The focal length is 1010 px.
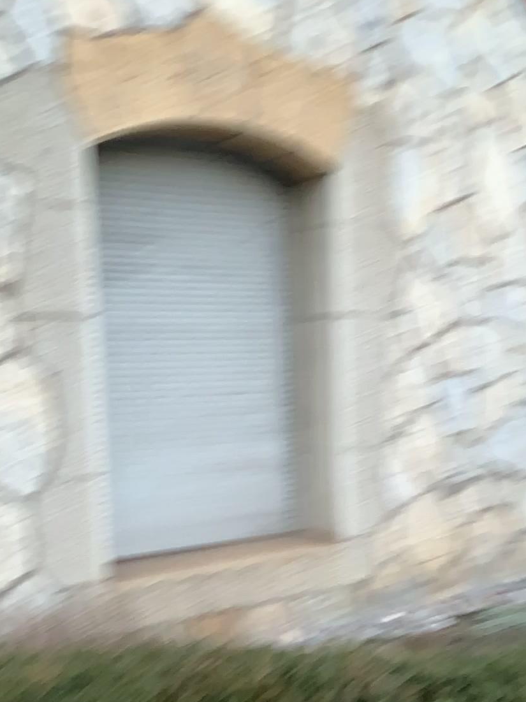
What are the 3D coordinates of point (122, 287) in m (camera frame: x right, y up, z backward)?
(-0.66, 0.30, -4.73)

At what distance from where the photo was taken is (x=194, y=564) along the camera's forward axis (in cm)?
478

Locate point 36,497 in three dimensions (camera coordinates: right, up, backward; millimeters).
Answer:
(-938, -606, -4124)

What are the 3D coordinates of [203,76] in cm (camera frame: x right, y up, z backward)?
(-27, 124, -465)

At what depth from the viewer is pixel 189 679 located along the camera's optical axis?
6.12ft

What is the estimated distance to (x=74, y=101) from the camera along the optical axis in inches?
168

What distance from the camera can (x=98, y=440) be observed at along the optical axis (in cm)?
462

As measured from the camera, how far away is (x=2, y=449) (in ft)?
12.9

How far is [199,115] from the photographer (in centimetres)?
461

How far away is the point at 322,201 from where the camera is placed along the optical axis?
5.06m

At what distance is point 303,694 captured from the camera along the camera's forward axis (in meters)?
1.78

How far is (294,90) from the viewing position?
196 inches
